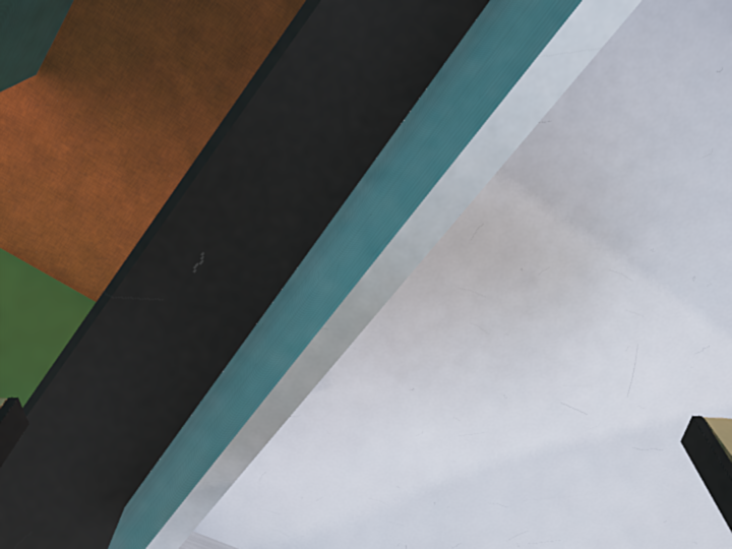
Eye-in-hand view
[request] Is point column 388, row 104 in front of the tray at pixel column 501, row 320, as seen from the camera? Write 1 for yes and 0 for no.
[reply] 1
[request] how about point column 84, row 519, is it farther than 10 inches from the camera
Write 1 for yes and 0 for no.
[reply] 0
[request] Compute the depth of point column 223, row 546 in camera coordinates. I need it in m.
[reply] Roughly 0.170 metres.
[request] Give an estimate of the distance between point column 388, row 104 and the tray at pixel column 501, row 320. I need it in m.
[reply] Roughly 0.053 metres.
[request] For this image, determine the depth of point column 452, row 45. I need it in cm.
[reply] Roughly 10.1 centimetres.
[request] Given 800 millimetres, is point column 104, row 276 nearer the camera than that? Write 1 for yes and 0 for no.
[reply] 0
